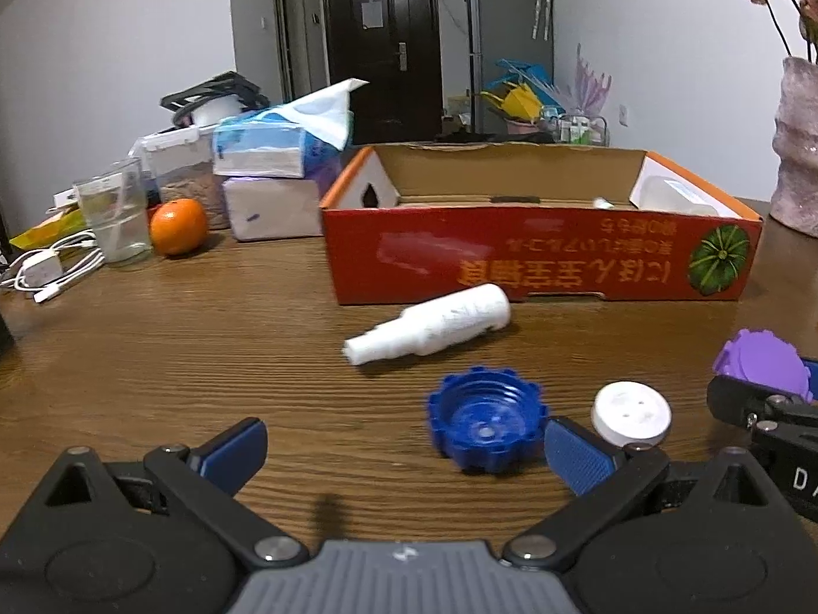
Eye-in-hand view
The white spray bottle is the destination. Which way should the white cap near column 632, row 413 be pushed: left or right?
left
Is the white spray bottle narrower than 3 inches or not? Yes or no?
yes
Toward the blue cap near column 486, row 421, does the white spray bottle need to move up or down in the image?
down
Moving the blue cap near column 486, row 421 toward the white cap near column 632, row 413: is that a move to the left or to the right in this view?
right
